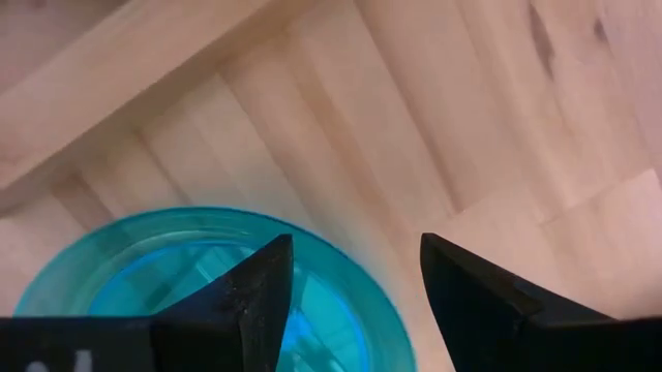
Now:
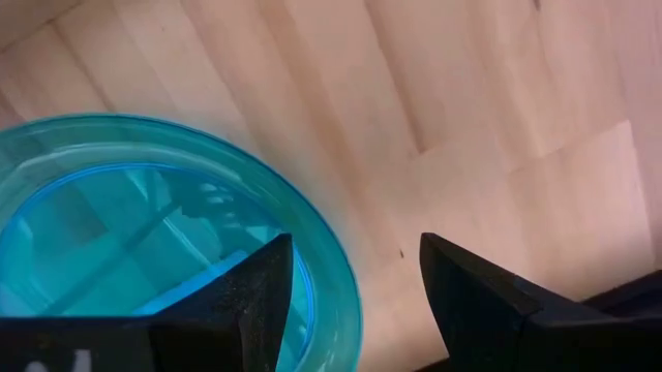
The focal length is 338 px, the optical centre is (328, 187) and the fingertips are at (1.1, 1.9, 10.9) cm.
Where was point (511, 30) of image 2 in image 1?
[530, 100]
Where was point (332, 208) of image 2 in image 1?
[378, 265]
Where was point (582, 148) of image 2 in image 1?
[612, 195]
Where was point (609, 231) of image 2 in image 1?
[651, 271]
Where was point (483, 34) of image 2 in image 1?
[505, 106]
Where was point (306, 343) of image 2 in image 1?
out of view
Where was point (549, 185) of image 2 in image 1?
[584, 231]
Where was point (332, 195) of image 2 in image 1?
[379, 256]
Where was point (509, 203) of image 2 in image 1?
[546, 250]
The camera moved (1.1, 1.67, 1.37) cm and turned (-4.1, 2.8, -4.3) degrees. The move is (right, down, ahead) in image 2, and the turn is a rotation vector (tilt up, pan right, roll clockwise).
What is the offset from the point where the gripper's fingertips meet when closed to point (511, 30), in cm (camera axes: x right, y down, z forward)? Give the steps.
Same point in image 1: (530, 100)
Lens distortion: small
Without the rotation = (530, 100) rotated by (4.1, -2.8, 4.3) degrees = (519, 91)
Parallax in y = 91 − 30 = 61 px
Pixels from centre = 91 − 187 = -96 px
Depth = (focal length × move down − pixels from centre × move ahead) ÷ parallax = (338 × 1.67 − (-96) × 1.37) ÷ 61 = (564.46 − (-131.52)) ÷ 61 = 695.98 ÷ 61 = 11.4 cm
Right of the camera ≈ 6.3 cm
Down from the camera ≈ -5.4 cm
From the fingertips = (right, down, depth) − fingertips = (6.3, -5.4, 11.4) − (1.1, 1.9, 10.9) = (5.2, -7.3, 0.5) cm
Between the fingers? no
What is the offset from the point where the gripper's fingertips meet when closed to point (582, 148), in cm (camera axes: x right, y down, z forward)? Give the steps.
Same point in image 1: (612, 195)
Lens distortion: small
Without the rotation = (612, 195) rotated by (4.1, -2.8, 4.3) degrees = (584, 191)
Parallax in y = 191 − 148 = 43 px
Pixels from centre = 191 − 187 = 4 px
Depth = (focal length × move down − pixels from centre × move ahead) ÷ parallax = (338 × 1.67 − 4 × 1.37) ÷ 43 = (564.46 − 5.48) ÷ 43 = 558.98 ÷ 43 = 13.0 cm
Right of the camera = (x − centre x) × depth ÷ focal length = (582 − 328) × 13.0 ÷ 338 = 9.8 cm
Down from the camera = (y − centre y) × depth ÷ focal length = (148 − 187) × 13.0 ÷ 338 = -1.5 cm
From the fingertips = (right, down, depth) − fingertips = (9.8, -1.5, 13.0) − (1.1, 1.9, 10.9) = (8.7, -3.4, 2.1) cm
Between the fingers? no
